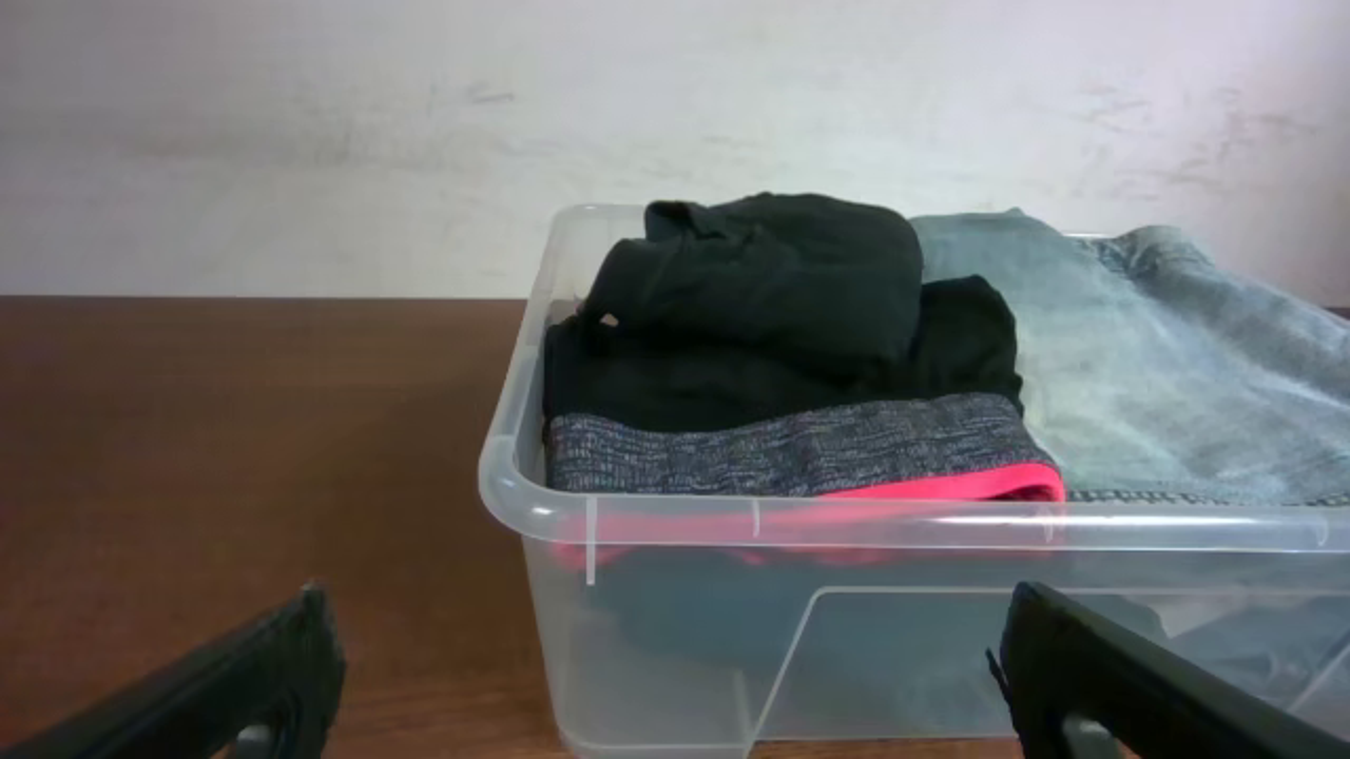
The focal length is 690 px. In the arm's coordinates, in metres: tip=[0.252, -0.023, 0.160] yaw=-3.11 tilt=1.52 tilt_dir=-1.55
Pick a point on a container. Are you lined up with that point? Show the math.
Container: pixel (747, 625)
Where the gripper would land if lowered vertically: below the image
Error right in the image ≈ 0.030 m
Error up in the image ≈ 0.081 m
Image right, in the arm's axes = (cos(yaw), sin(yaw)) = (cos(-3.11), sin(-3.11)) = (-1.000, -0.032)
Image up, in the arm's axes = (-sin(yaw), cos(yaw)) = (0.032, -1.000)
Move = error right * image right + error up * image up = 0.030 * (-1.000, -0.032) + 0.081 * (0.032, -1.000) = (-0.027, -0.082) m
Target = tip + move = (0.252, -0.023) + (-0.027, -0.082) = (0.225, -0.105) m
Distance to move = sqrt((-0.027)^2 + (-0.082)^2) = 0.086 m
Lined up (within 0.02 m)? 0.086 >= 0.02, so no
